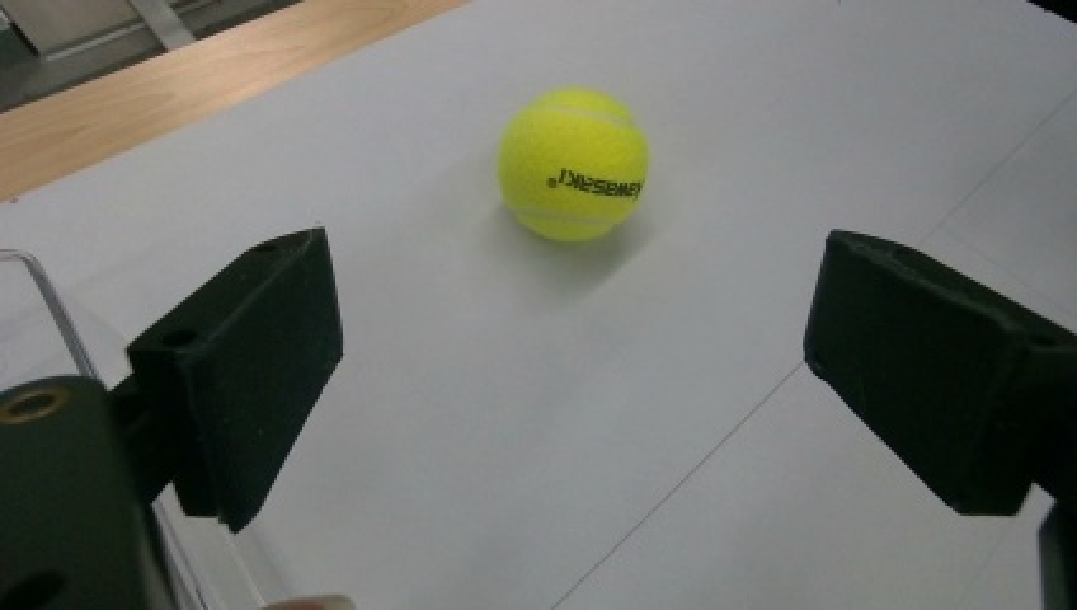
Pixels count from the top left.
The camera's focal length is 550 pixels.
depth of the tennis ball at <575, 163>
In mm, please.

about 216mm

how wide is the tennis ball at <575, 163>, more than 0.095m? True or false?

false

